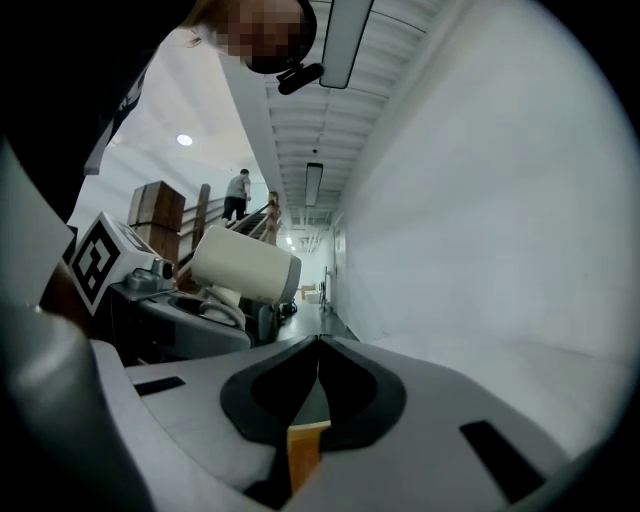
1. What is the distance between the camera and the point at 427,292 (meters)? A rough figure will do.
0.8 metres
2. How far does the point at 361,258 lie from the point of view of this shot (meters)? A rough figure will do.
2.0 metres
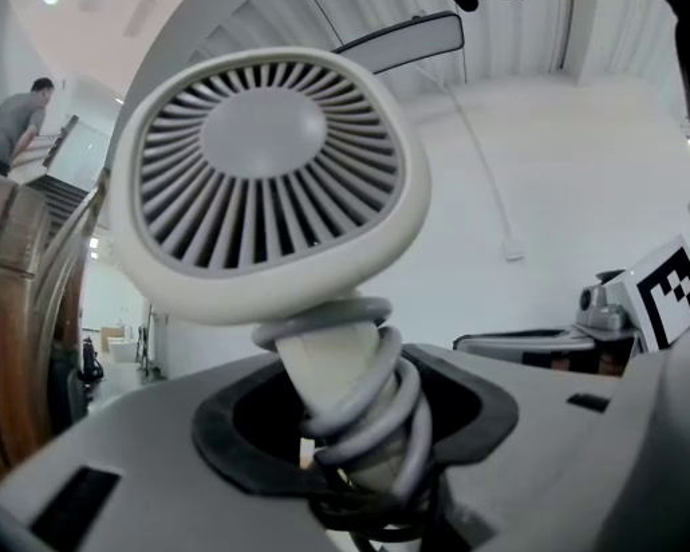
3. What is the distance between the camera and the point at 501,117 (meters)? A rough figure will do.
0.9 metres
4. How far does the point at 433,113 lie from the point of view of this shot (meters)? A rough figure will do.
1.1 metres
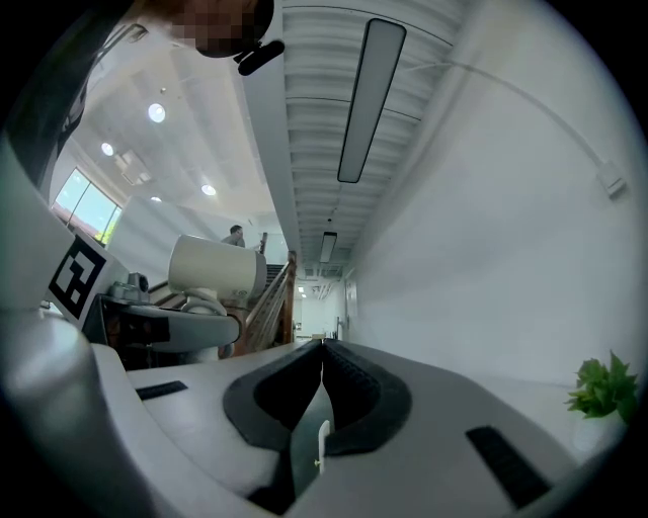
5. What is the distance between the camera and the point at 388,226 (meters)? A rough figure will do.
1.8 metres
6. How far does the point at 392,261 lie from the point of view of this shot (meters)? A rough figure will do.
1.7 metres
